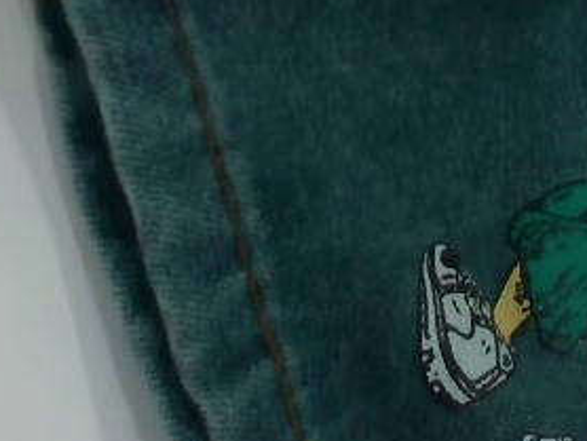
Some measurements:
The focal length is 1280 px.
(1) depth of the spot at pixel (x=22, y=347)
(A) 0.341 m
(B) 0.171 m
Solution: (B)
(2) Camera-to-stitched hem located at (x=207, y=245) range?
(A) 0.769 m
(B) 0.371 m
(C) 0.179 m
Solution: (C)
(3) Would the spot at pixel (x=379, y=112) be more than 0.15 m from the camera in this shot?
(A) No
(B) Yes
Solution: (B)
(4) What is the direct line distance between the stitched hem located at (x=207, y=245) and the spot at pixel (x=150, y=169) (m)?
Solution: 0.013 m
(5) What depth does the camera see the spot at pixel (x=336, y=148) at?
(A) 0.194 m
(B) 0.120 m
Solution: (A)
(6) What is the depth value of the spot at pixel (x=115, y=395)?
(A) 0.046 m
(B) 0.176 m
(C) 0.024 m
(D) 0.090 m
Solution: (B)
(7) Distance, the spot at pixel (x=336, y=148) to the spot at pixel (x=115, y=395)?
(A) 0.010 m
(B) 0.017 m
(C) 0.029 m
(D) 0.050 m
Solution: (D)
